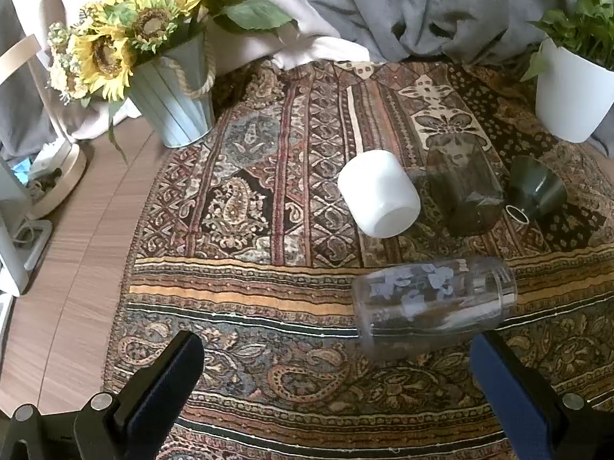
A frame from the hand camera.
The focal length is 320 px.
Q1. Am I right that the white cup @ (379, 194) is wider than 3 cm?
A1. yep

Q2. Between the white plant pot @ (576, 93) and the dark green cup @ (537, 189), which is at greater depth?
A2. Farther: the white plant pot

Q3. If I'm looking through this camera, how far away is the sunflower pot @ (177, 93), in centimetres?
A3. Close to 36.1 cm.

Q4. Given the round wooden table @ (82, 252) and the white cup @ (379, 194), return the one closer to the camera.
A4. The nearer one is the white cup.

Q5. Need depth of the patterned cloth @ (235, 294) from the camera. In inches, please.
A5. I'd say 11.5 in.

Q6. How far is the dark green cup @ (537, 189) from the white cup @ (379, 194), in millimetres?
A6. Roughly 165 mm in a straight line.

